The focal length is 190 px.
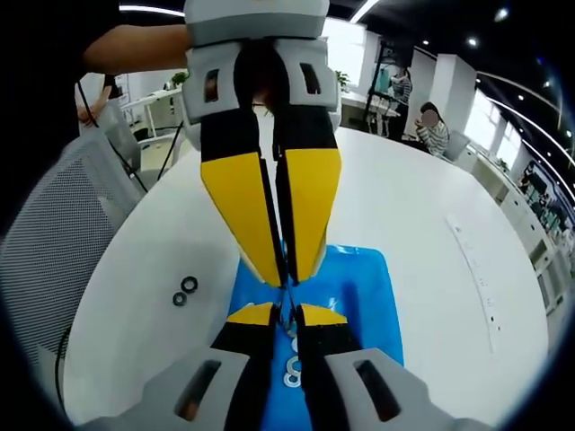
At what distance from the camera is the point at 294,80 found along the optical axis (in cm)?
6.9

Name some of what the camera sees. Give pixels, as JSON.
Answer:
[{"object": "tweezers", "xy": [289, 302]}]

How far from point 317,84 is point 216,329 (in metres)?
0.191

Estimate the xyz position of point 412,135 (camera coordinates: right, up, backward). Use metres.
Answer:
(2.647, 1.814, -3.135)

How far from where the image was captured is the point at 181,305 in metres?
0.149

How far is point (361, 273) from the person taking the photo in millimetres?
167

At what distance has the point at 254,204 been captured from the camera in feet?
0.197

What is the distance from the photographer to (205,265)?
18.6 centimetres

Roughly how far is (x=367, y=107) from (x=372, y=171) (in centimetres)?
155.4

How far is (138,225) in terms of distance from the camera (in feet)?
0.684

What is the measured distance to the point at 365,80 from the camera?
2952 mm

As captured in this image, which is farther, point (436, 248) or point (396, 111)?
point (396, 111)

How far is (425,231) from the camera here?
263 millimetres

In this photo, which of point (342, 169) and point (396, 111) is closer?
point (342, 169)

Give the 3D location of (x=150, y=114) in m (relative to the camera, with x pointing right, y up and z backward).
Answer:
(-1.953, 1.492, -1.843)

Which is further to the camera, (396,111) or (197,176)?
(396,111)

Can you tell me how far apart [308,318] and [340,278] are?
0.102m

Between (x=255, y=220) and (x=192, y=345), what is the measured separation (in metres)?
0.147
